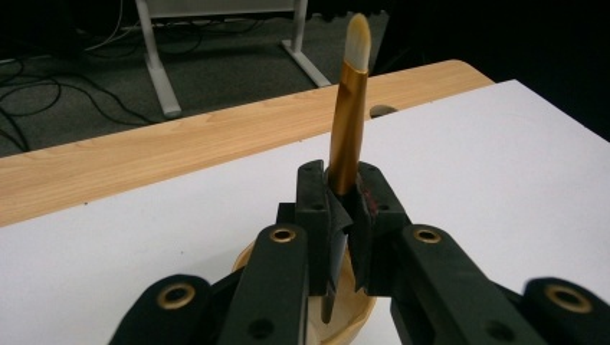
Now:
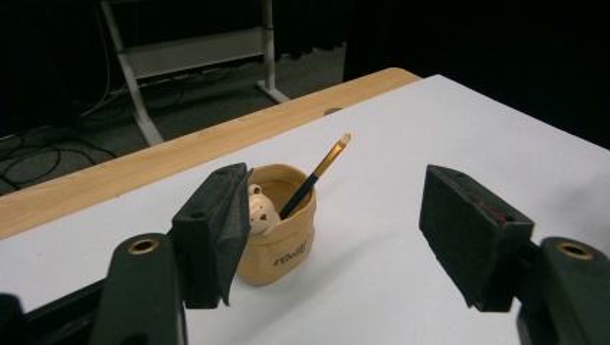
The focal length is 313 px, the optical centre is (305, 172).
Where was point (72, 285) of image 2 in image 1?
out of view
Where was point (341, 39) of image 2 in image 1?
[381, 7]
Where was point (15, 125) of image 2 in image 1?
[14, 49]
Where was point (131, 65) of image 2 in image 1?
[147, 2]
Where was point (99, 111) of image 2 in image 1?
[109, 47]
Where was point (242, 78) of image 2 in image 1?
[266, 34]
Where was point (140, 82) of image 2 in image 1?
[155, 22]
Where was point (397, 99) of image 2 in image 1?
[466, 109]
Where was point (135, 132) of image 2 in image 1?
[144, 78]
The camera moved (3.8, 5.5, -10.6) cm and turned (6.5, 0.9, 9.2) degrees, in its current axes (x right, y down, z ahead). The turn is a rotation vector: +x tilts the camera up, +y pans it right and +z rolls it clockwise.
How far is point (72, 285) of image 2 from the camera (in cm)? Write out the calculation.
In image 1: out of view, so can't triangulate
Depth ≈ 27.2 cm
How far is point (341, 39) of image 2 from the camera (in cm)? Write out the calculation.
In image 1: (381, 7)
Lens distortion: small
Corrected for the turn = (381, 7) rotated by (-6.5, -0.9, -9.2) degrees = (349, 41)
Parallax in x = 349 − 341 = 8 px, too small to triangulate
Depth ≈ 236.4 cm
